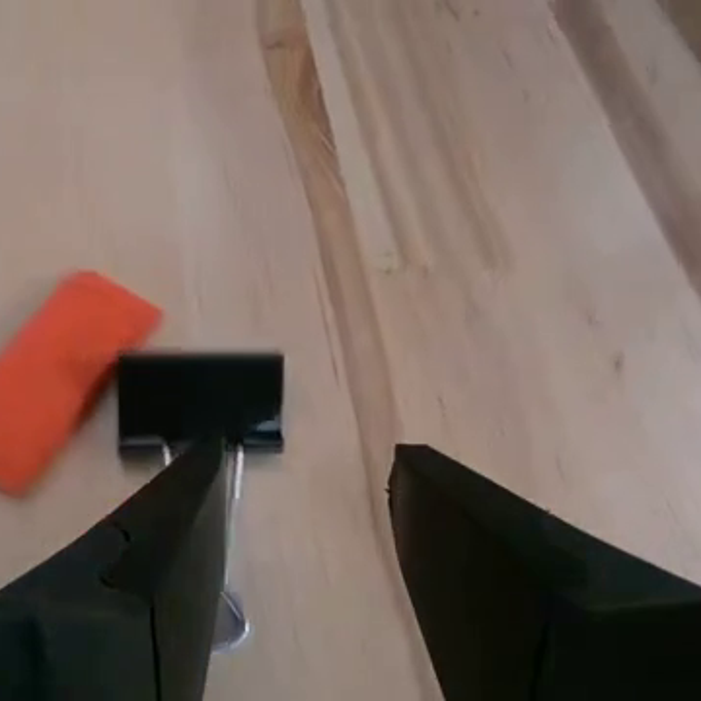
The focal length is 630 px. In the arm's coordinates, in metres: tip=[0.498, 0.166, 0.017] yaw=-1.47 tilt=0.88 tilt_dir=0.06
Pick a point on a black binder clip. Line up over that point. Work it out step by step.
Black binder clip: pixel (201, 398)
Going straight down, the gripper lands at: (305, 488)
Offset right in the image ≈ -0.021 m
Offset up in the image ≈ 0.013 m
Image right, in the arm's axes = (cos(yaw), sin(yaw)) = (cos(-1.47), sin(-1.47)) = (0.101, -0.995)
Image up, in the arm's axes = (-sin(yaw), cos(yaw)) = (0.995, 0.101)
Move = offset right × image right + offset up × image up = -0.021 × (0.101, -0.995) + 0.013 × (0.995, 0.101) = (0.011, 0.022) m
New position = tip + move = (0.498, 0.166) + (0.011, 0.022) = (0.509, 0.188) m
Distance to move = √(0.011² + 0.022²) = 0.025 m
Lined up before moving (within 0.02 m)? 0.025 ≥ 0.02, so no
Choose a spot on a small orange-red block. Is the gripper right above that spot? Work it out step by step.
Small orange-red block: pixel (45, 407)
Going straight down, the gripper lands at: (305, 488)
Offset right in the image ≈ -0.050 m
Offset up in the image ≈ 0.011 m
Image right, in the arm's axes = (cos(yaw), sin(yaw)) = (cos(-1.47), sin(-1.47)) = (0.101, -0.995)
Image up, in the arm's axes = (-sin(yaw), cos(yaw)) = (0.995, 0.101)
Move = offset right × image right + offset up × image up = -0.050 × (0.101, -0.995) + 0.011 × (0.995, 0.101) = (0.006, 0.051) m
New position = tip + move = (0.498, 0.166) + (0.006, 0.051) = (0.504, 0.217) m
Distance to move = √(0.006² + 0.051²) = 0.051 m
Lined up (within 0.02 m)? 0.051 ≥ 0.02, so no
